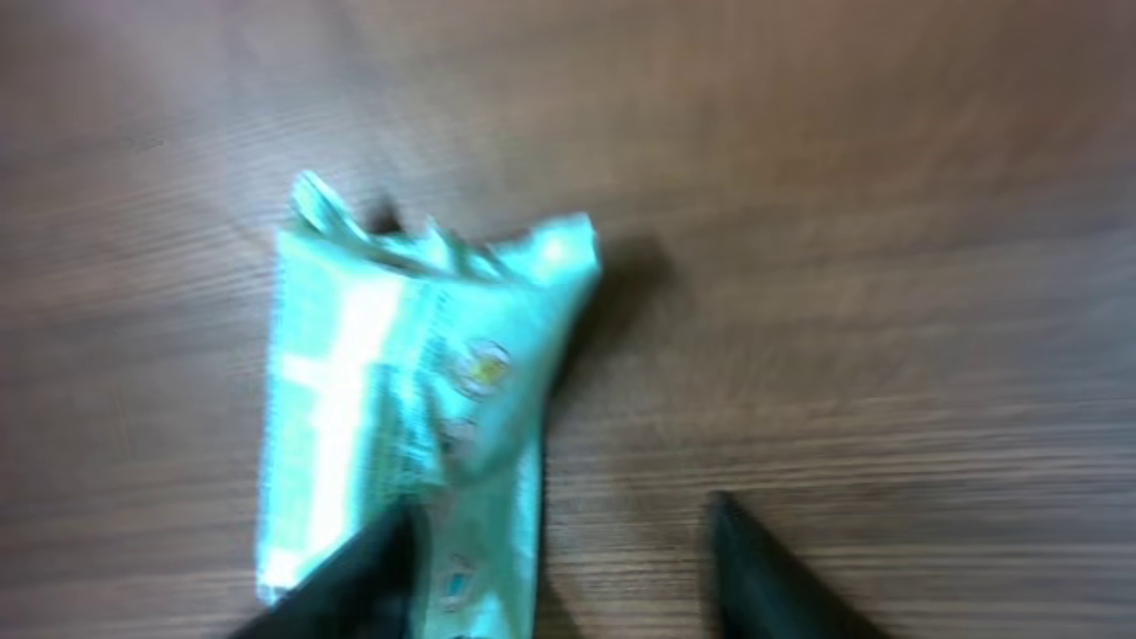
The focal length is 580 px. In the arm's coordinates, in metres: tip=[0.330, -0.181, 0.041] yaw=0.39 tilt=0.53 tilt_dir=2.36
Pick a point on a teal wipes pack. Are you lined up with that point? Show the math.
Teal wipes pack: pixel (423, 318)
Where the gripper would land: (608, 464)
Gap right in the picture ≈ -0.037 m
Gap up in the picture ≈ 0.035 m
Picture right, in the arm's axes = (cos(yaw), sin(yaw)) = (cos(0.39), sin(0.39)) = (0.925, 0.380)
Picture up, in the arm's axes = (-sin(yaw), cos(yaw)) = (-0.380, 0.925)
Move = gap right × picture right + gap up × picture up = -0.037 × (0.925, 0.380) + 0.035 × (-0.380, 0.925) = (-0.048, 0.018) m
Goal = tip + move = (0.330, -0.181) + (-0.048, 0.018) = (0.282, -0.163) m
Length of the move = √((-0.048)² + 0.018²) = 0.051 m
Lined up (within 0.02 m)? 0.051 ≥ 0.02, so no
